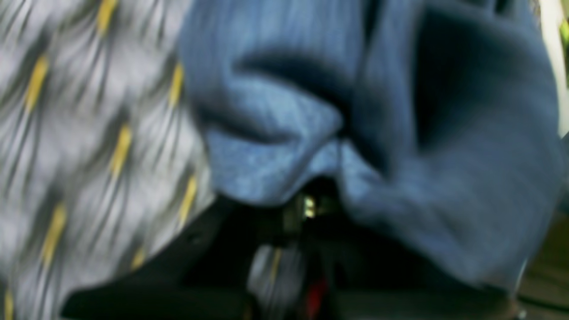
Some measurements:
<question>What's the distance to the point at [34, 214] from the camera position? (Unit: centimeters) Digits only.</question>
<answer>6.6</answer>
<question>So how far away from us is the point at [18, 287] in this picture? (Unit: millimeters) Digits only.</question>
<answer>65</answer>
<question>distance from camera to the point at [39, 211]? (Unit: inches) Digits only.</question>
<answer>2.6</answer>
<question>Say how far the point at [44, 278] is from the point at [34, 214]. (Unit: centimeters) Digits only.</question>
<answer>1.9</answer>
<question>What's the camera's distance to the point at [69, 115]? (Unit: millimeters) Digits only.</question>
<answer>68</answer>
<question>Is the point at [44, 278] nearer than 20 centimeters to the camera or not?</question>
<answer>yes</answer>
